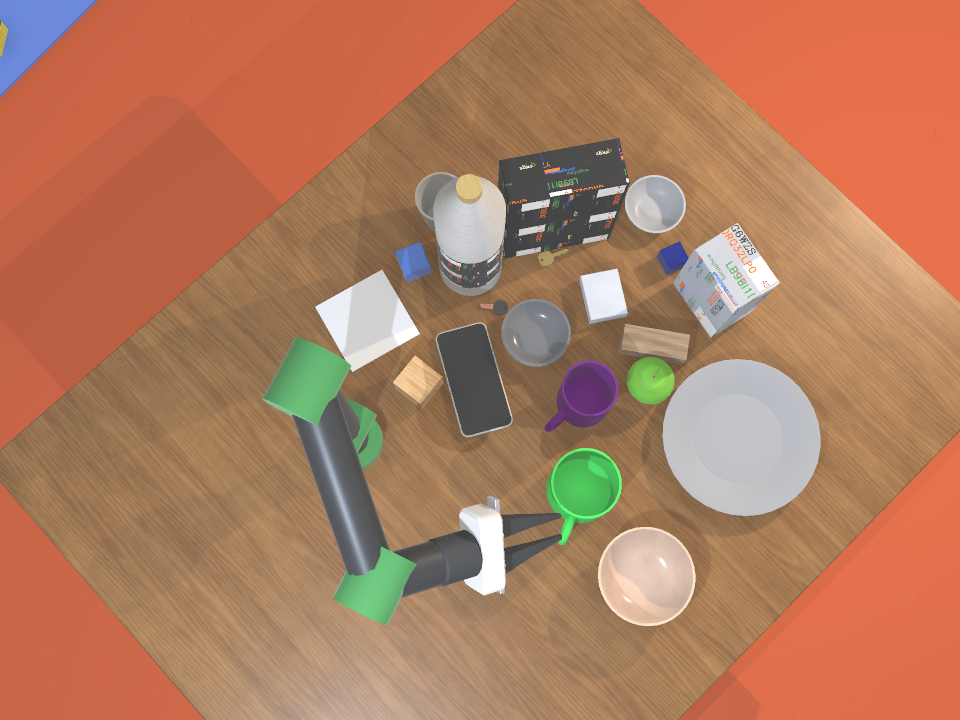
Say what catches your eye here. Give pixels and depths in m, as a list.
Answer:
- box [724,280]: 1.391 m

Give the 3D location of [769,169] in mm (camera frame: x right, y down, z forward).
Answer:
(416, -274, 1590)

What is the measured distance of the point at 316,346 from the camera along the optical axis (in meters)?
1.052

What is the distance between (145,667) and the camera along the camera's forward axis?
6.909 ft

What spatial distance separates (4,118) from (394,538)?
1.442m

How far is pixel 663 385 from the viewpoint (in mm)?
1469

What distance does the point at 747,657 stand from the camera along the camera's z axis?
2.113m

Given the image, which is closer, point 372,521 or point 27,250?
point 372,521

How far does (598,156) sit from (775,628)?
45.73 inches

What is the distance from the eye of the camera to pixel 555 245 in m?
1.547

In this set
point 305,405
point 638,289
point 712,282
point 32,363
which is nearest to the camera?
point 305,405

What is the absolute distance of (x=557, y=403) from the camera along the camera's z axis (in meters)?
1.507

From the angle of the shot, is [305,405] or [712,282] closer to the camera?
[305,405]

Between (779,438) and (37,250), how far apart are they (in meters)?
1.561

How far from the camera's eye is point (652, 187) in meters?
1.572

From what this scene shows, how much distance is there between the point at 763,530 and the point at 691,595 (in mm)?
146

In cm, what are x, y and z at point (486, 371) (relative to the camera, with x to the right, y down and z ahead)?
(0.9, 1.6, 152.0)

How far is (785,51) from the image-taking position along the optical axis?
237.1 centimetres
